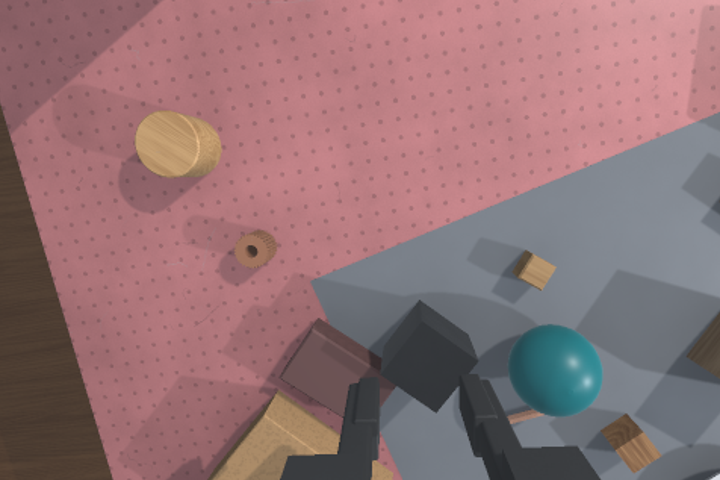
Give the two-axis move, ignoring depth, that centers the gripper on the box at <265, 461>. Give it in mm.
Left: 94 mm, down: 109 mm
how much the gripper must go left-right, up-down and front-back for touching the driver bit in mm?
Right: 86 mm, down: 91 mm, forward: 130 mm
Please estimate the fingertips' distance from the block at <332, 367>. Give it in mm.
136 mm
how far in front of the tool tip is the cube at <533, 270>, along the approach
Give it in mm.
118 mm
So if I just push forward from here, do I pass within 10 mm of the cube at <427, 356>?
No
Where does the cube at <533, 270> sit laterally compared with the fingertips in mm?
Right: 82 mm
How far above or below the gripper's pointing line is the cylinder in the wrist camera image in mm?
Up: 98 mm
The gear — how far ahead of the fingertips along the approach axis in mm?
130 mm
